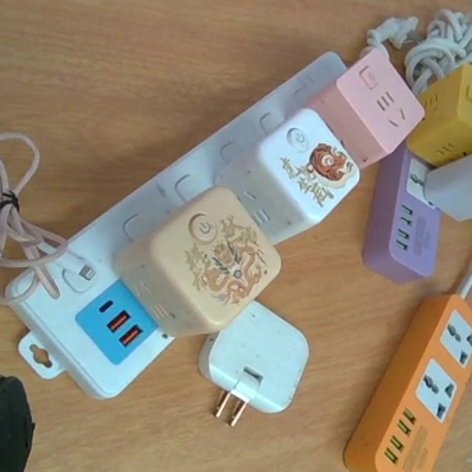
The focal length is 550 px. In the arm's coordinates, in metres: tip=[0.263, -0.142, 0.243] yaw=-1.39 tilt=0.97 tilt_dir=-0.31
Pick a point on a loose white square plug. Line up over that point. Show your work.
Loose white square plug: at (251, 361)
Where the gripper would land: (25, 414)
Gap right in the image: about 0.123 m
Gap up in the image: about 0.033 m
Image right, in the arm's axes = (cos(yaw), sin(yaw)) = (cos(-1.39), sin(-1.39)) = (0.180, -0.984)
Image up, in the arm's axes = (-sin(yaw), cos(yaw)) = (0.984, 0.180)
Move = gap right * image right + gap up * image up = 0.123 * (0.180, -0.984) + 0.033 * (0.984, 0.180) = (0.055, -0.115) m
Target = tip + move = (0.263, -0.142) + (0.055, -0.115) = (0.318, -0.257) m
Length of the move = sqrt(0.055^2 + (-0.115)^2) = 0.127 m
Already lined up (within 0.02 m)? 0.127 >= 0.02, so no
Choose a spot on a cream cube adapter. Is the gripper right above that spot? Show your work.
Cream cube adapter: at (215, 261)
Where the gripper would land: (25, 414)
Gap right in the image: about 0.057 m
Gap up in the image: about 0.070 m
Image right, in the arm's axes = (cos(yaw), sin(yaw)) = (cos(-1.39), sin(-1.39)) = (0.180, -0.984)
Image up, in the arm's axes = (-sin(yaw), cos(yaw)) = (0.984, 0.180)
Move = gap right * image right + gap up * image up = 0.057 * (0.180, -0.984) + 0.070 * (0.984, 0.180) = (0.079, -0.043) m
Target = tip + move = (0.263, -0.142) + (0.079, -0.043) = (0.342, -0.185) m
Length of the move = sqrt(0.079^2 + (-0.043)^2) = 0.090 m
Lined up (within 0.02 m)? 0.090 >= 0.02, so no
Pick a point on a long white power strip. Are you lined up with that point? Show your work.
Long white power strip: at (233, 142)
Where the gripper would land: (25, 414)
Gap right in the image: about 0.094 m
Gap up in the image: about 0.170 m
Image right, in the arm's axes = (cos(yaw), sin(yaw)) = (cos(-1.39), sin(-1.39)) = (0.180, -0.984)
Image up, in the arm's axes = (-sin(yaw), cos(yaw)) = (0.984, 0.180)
Move = gap right * image right + gap up * image up = 0.094 * (0.180, -0.984) + 0.170 * (0.984, 0.180) = (0.184, -0.062) m
Target = tip + move = (0.263, -0.142) + (0.184, -0.062) = (0.447, -0.204) m
Length of the move = sqrt(0.184^2 + (-0.062)^2) = 0.194 m
Lined up (within 0.02 m)? 0.194 >= 0.02, so no
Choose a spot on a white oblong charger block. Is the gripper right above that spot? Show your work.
White oblong charger block: at (465, 184)
Where the gripper would land: (25, 414)
Gap right in the image: about 0.275 m
Gap up in the image: about 0.171 m
Image right, in the arm's axes = (cos(yaw), sin(yaw)) = (cos(-1.39), sin(-1.39)) = (0.180, -0.984)
Image up, in the arm's axes = (-sin(yaw), cos(yaw)) = (0.984, 0.180)
Move = gap right * image right + gap up * image up = 0.275 * (0.180, -0.984) + 0.171 * (0.984, 0.180) = (0.218, -0.240) m
Target = tip + move = (0.263, -0.142) + (0.218, -0.240) = (0.481, -0.382) m
Length of the move = sqrt(0.218^2 + (-0.240)^2) = 0.324 m
Lined up (within 0.02 m)? 0.324 >= 0.02, so no
